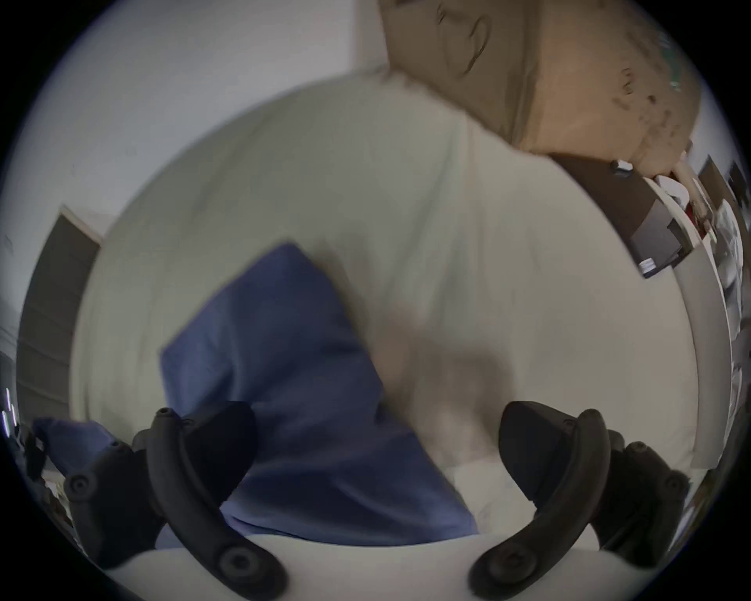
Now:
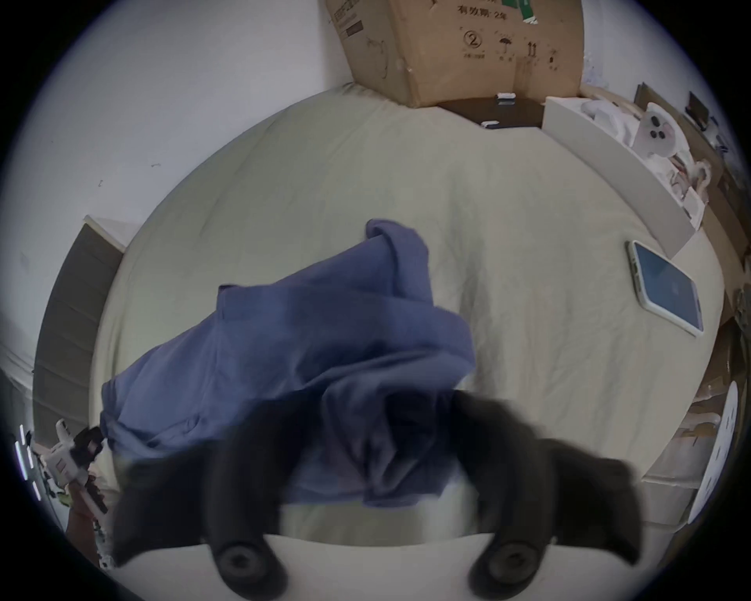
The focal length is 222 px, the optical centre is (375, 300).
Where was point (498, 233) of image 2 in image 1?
out of view
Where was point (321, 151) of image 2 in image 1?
[338, 247]
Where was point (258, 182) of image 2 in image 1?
[204, 291]
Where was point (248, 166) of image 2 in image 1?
[202, 206]
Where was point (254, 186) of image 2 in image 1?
[198, 299]
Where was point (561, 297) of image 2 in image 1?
out of view
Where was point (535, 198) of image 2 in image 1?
out of view
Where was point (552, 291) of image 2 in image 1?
out of view
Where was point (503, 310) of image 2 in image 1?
out of view
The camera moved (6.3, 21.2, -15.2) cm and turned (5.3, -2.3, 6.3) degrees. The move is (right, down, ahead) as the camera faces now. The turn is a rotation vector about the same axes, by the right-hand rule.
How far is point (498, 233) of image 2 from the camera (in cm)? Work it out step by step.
Same point in image 1: out of view, so can't triangulate
Depth ≈ 15.6 cm
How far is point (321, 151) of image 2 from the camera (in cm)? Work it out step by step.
Same point in image 1: (338, 247)
Lens distortion: too large to triangulate
Depth ≈ 28.4 cm
